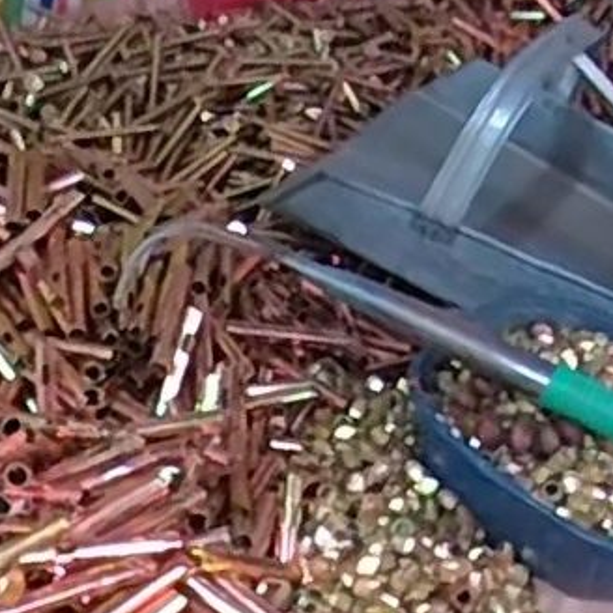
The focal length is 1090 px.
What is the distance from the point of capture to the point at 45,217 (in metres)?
0.74

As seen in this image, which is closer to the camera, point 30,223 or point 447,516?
point 447,516

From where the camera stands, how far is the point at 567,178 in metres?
1.08

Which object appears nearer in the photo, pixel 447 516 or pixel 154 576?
pixel 154 576

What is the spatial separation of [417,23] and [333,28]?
4.04 inches

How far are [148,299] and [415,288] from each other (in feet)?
0.84

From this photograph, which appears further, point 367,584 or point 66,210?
point 66,210

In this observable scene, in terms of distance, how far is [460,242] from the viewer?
832mm

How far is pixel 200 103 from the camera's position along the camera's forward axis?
1.05 m

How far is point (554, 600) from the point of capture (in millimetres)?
644

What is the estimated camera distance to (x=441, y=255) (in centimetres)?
84.7

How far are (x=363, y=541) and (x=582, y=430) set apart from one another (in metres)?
0.14

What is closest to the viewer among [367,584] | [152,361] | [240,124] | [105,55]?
[367,584]

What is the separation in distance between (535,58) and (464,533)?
15.11 inches

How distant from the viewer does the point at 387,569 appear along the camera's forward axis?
606 millimetres

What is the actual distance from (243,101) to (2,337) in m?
0.51

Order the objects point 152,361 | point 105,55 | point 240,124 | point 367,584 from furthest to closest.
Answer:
point 105,55 > point 240,124 > point 152,361 > point 367,584

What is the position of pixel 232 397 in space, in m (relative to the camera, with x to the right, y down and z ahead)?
(-0.046, 0.057, 0.685)

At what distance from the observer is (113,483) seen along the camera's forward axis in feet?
1.88

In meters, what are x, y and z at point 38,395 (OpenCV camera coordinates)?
(-0.153, 0.051, 0.637)

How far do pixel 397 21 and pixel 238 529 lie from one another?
0.85m

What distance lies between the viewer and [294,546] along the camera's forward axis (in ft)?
1.98

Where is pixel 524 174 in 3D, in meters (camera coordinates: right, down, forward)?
(0.217, -0.132, 1.078)
